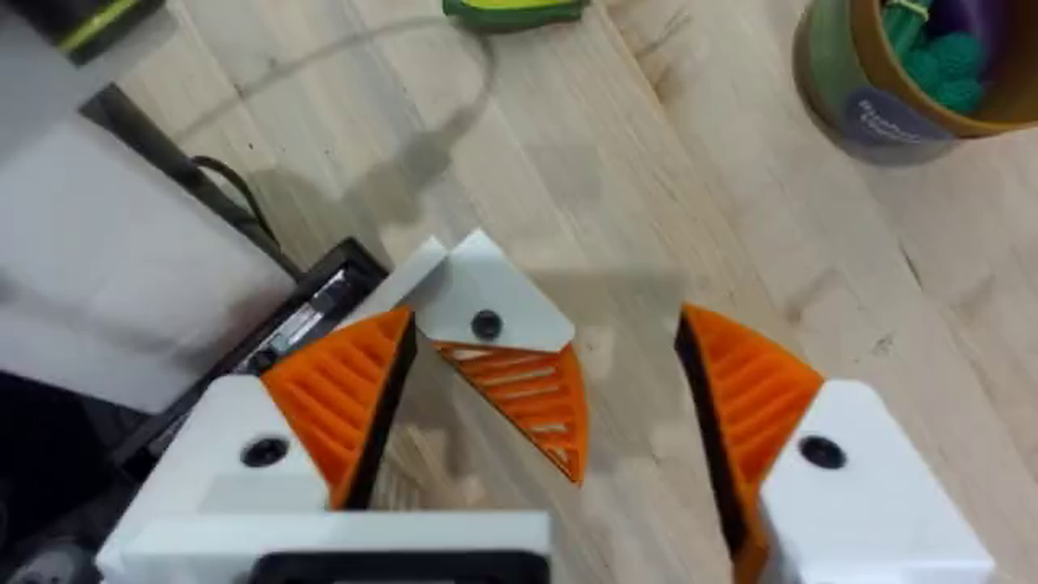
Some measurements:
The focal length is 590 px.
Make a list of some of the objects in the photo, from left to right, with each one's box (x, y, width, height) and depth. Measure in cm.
1. cardboard cylinder container: [796, 0, 242, 144]; 31.7 cm
2. teal textured object: [903, 49, 43, 45]; 32.6 cm
3. teal textured object: [926, 32, 58, 47]; 32.6 cm
4. teal textured object: [931, 78, 53, 37]; 32.8 cm

